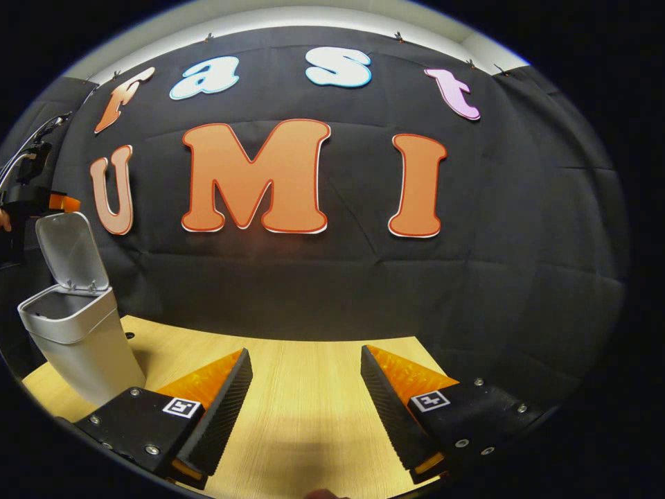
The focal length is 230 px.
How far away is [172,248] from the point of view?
1.536 ft

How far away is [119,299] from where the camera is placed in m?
0.466

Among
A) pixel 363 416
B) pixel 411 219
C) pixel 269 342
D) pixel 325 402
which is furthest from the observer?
pixel 269 342

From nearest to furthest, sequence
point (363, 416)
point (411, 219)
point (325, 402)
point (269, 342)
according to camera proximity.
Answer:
point (363, 416) < point (325, 402) < point (411, 219) < point (269, 342)

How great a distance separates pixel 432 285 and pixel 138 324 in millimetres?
971

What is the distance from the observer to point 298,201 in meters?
0.471

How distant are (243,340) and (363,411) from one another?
41.8cm

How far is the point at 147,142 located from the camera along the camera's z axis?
38.0cm

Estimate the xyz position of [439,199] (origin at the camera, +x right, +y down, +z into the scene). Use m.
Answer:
(0.281, -0.145, 0.513)

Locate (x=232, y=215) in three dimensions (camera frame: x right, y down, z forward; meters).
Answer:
(-0.225, -0.091, 0.460)

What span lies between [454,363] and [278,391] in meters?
0.685

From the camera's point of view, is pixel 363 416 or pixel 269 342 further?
pixel 269 342

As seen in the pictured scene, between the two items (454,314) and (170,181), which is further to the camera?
(454,314)

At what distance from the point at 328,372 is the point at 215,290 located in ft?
1.274

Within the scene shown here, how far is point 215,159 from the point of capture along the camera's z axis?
421 mm

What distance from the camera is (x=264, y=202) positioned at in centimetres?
46.1

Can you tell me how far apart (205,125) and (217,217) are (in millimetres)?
275

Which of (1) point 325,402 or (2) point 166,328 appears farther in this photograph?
(2) point 166,328

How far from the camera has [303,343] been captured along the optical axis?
0.609 metres

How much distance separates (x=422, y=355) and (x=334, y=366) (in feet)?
0.904

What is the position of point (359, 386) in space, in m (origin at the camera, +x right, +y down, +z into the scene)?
(0.082, 0.371, 0.439)

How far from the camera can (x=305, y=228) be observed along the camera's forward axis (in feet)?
1.605

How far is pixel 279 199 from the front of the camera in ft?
1.524
